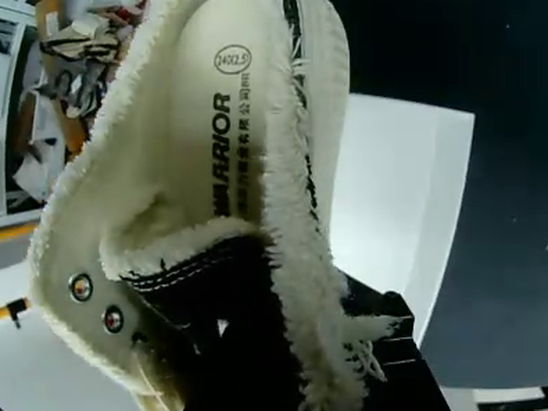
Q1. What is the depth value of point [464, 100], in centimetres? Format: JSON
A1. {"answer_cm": 27.2}

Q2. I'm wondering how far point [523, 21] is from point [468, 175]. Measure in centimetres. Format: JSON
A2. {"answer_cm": 22.8}

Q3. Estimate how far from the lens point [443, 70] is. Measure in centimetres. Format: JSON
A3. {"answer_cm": 27.4}

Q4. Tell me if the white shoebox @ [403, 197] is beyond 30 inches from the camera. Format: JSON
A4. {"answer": false}

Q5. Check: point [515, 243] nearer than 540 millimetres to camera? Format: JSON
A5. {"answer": true}

